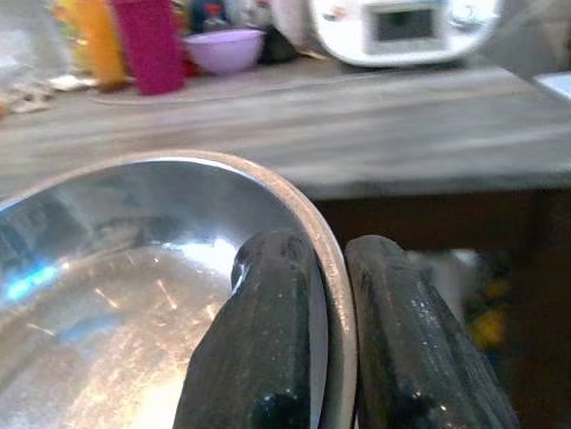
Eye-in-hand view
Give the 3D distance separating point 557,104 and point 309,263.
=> Approximately 49.2 cm.
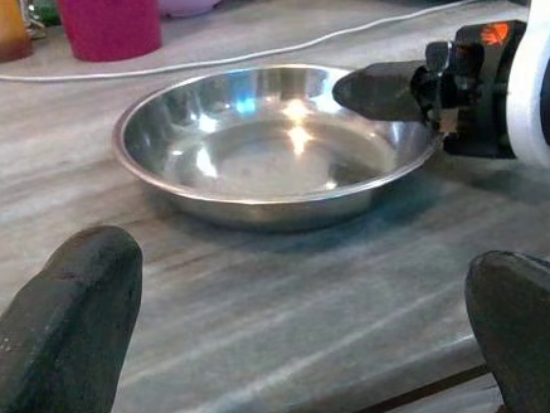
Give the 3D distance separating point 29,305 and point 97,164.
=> Approximately 23.9 cm.
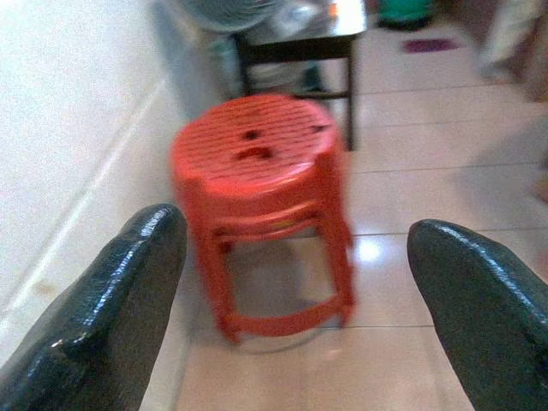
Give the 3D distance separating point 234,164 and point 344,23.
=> Approximately 71.3 cm.
